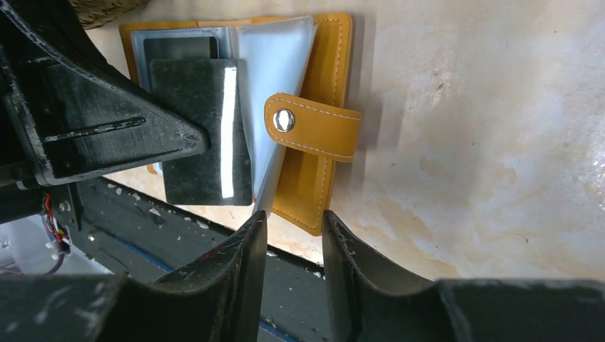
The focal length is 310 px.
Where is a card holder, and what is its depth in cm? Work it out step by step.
Location: (320, 140)
Endpoints: (267, 129), (359, 120)
Apparent size = √((359 - 267)² + (129 - 120)²) = 92 px
Real size ≈ 4.3 cm
Depth = focal length × real size / apparent size = 310 × 4.3 / 92 = 14.5 cm
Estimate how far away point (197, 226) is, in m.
0.24
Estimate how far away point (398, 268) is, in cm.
8.1
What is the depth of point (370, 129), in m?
0.15
